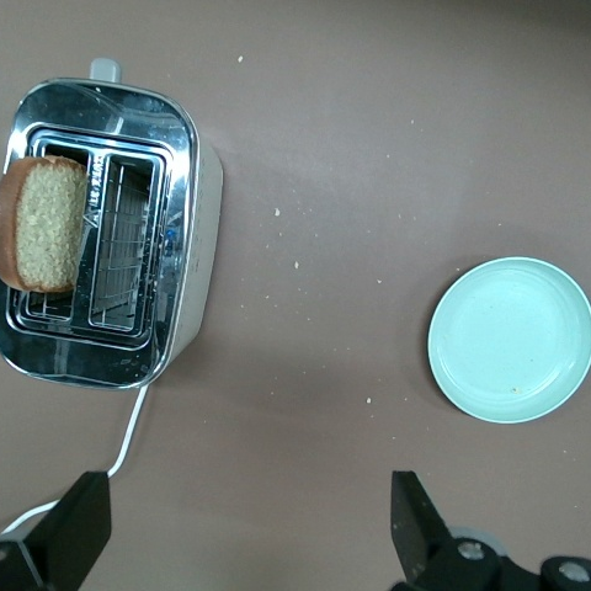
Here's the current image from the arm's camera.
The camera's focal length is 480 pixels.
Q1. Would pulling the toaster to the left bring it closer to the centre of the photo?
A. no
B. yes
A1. A.

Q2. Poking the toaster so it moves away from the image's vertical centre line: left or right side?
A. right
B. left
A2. A.

